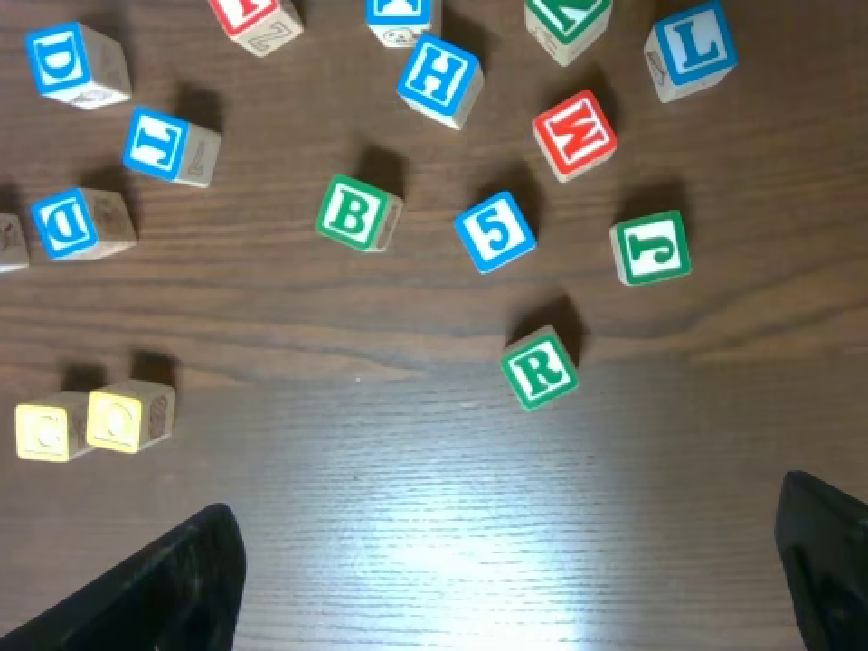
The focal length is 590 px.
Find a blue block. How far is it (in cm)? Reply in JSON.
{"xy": [492, 228], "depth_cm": 27.8}
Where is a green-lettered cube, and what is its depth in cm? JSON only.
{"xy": [360, 210], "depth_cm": 28.3}
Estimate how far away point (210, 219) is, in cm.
32.2
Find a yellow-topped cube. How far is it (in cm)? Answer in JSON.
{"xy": [51, 418], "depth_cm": 31.2}
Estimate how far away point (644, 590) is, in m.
0.324
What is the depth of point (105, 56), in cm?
30.0
